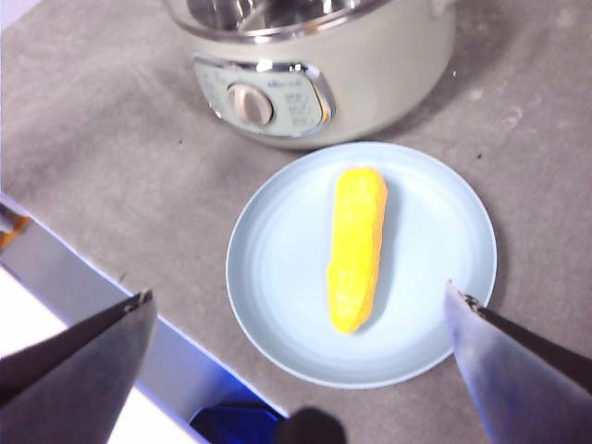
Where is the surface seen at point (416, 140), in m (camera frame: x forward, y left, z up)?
(0.378, -0.102, 0.073)

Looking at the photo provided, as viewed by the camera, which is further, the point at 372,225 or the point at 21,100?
the point at 21,100

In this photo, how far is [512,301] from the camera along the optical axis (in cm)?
28.9

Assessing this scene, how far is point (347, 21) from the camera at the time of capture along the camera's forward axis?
27.7cm

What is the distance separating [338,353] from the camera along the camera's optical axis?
296mm

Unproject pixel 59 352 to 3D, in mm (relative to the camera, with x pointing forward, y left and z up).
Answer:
(87, 51, -28)

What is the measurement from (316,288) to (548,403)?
24.6 centimetres

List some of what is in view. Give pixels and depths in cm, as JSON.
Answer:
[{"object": "plate", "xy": [435, 240], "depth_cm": 32.0}, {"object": "steamer", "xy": [388, 65], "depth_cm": 31.4}, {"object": "corn", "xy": [360, 244], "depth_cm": 30.0}]

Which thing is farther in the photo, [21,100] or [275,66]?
[21,100]

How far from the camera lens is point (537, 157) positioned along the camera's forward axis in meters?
0.339

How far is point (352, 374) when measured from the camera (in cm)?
28.1

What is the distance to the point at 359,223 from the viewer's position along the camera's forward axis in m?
0.309

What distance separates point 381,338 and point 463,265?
3.14 inches

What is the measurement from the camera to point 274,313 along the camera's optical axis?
1.058 feet

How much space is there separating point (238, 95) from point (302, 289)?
0.158 metres

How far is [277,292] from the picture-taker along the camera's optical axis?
13.01 inches

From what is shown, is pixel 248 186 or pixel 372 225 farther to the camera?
pixel 248 186

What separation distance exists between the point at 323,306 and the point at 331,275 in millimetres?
35
